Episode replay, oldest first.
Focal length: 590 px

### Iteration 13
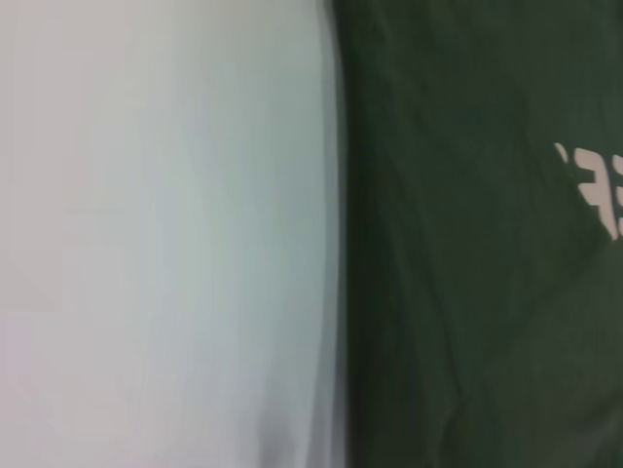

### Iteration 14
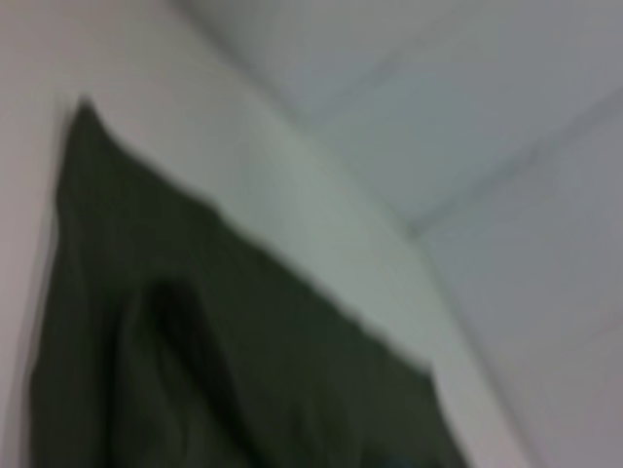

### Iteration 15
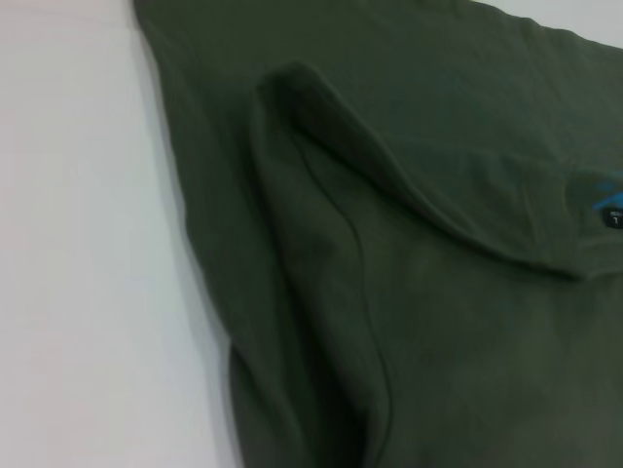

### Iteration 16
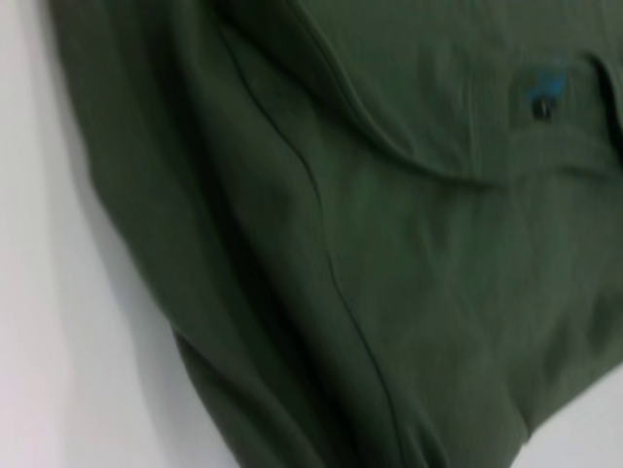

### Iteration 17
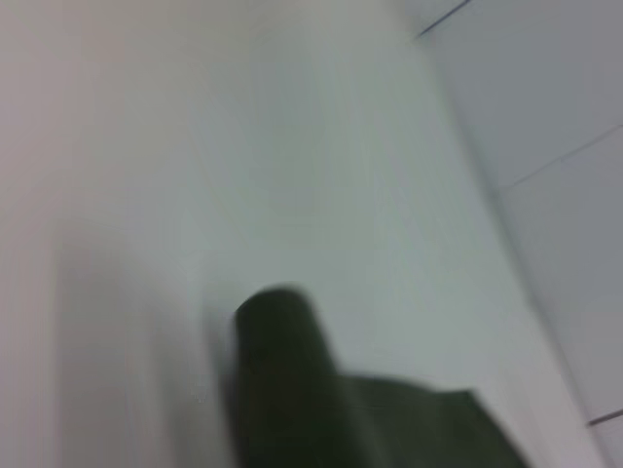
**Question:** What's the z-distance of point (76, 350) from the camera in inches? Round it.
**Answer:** 8

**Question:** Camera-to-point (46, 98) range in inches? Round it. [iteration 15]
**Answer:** 10

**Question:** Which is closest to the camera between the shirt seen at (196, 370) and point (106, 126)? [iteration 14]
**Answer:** shirt seen at (196, 370)

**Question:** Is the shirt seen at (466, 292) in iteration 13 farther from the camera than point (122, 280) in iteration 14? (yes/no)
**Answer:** no

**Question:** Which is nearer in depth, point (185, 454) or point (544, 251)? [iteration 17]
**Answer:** point (185, 454)

